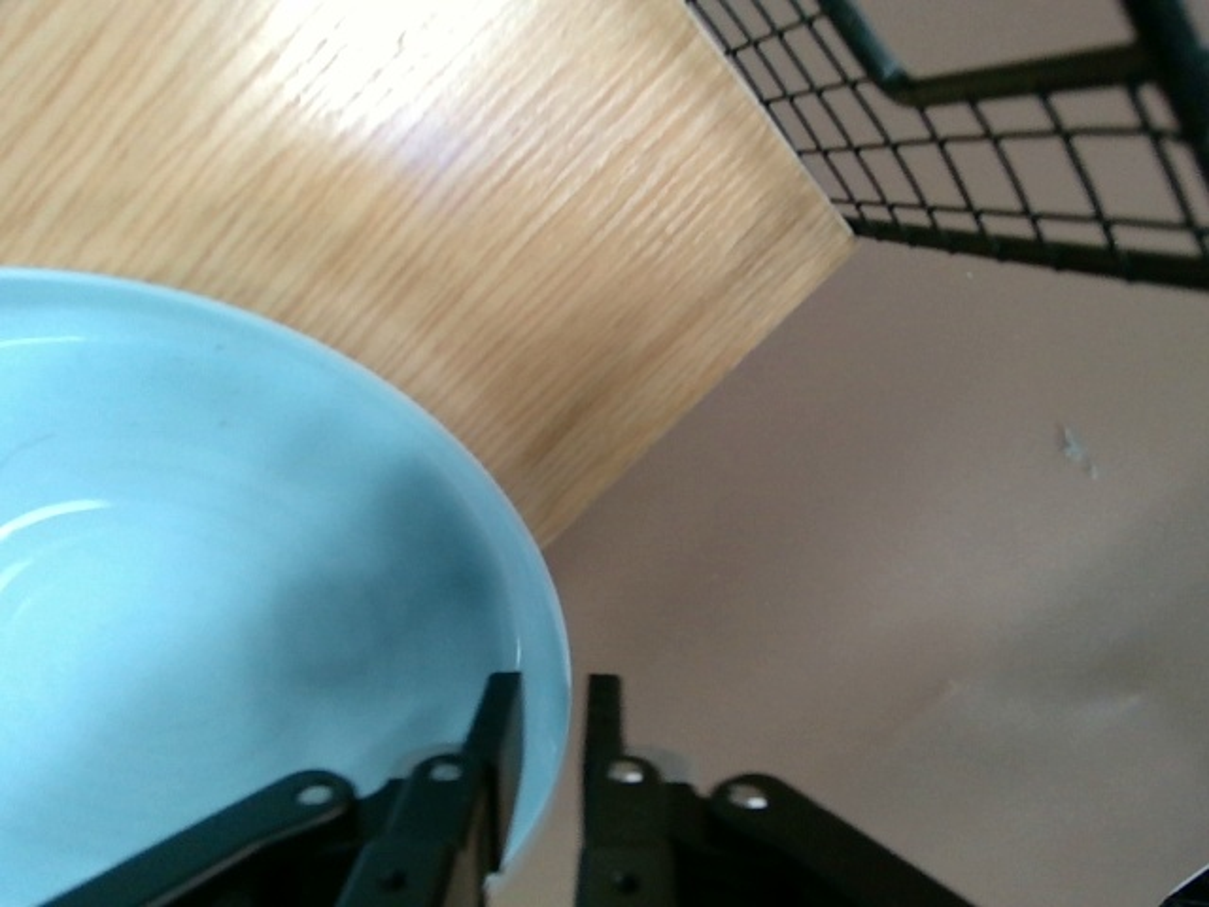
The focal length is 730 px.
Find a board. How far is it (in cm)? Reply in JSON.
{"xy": [475, 227], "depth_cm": 14.6}
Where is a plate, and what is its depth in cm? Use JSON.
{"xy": [229, 569], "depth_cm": 15.6}
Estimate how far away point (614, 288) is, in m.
0.155
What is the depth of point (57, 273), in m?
0.132
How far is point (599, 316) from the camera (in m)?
0.157
